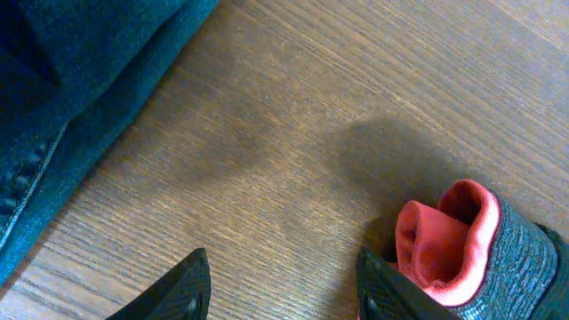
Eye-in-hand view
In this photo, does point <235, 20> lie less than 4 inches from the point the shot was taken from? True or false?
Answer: False
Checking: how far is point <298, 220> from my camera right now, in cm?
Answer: 14.6 centimetres
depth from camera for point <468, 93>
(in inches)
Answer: 7.1 inches
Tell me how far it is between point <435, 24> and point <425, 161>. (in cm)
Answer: 9.0 centimetres
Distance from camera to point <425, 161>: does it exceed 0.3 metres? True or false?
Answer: False
